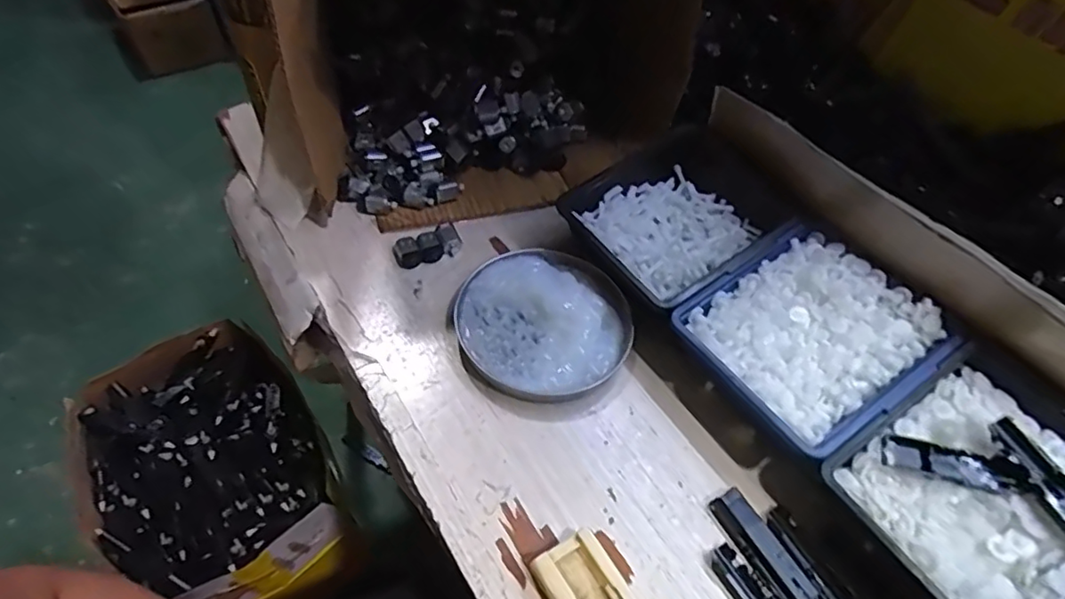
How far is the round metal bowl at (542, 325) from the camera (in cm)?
48.6
